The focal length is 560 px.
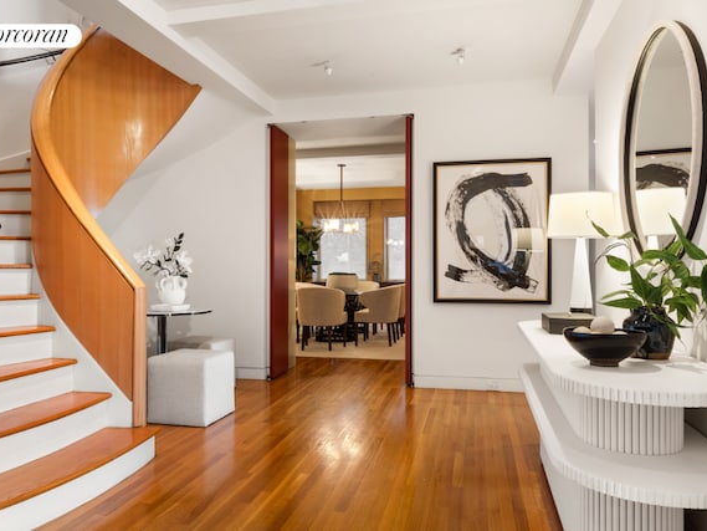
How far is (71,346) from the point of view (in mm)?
3488

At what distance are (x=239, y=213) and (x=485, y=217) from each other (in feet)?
8.13

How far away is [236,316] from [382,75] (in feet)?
9.10

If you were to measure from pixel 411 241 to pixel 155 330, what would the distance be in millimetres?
2895

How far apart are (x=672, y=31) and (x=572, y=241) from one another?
2.96m

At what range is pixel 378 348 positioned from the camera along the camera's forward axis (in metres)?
7.57

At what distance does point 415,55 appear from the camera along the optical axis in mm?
4501

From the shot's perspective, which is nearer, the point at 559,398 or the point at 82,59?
the point at 559,398

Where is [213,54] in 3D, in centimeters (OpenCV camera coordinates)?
(-113, -171, 447)

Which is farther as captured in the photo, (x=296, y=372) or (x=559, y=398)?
(x=296, y=372)

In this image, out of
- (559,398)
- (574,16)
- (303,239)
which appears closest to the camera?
(559,398)

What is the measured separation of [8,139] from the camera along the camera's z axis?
5501 mm

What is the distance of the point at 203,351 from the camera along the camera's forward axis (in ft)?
14.1

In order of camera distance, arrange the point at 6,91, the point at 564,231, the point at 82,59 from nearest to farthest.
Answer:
the point at 564,231 < the point at 82,59 < the point at 6,91

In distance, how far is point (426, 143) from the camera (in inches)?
209

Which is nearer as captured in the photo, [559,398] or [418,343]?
[559,398]

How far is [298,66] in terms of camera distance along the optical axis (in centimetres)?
477

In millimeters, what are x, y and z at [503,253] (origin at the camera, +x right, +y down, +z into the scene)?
(1381, -114, 5126)

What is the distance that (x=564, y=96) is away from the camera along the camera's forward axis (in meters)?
5.04

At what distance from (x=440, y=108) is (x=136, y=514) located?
13.9 ft

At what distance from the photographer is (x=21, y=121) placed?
5558mm

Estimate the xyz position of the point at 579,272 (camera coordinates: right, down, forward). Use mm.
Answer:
(1371, 45, 3389)

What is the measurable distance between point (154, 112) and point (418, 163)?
248 centimetres
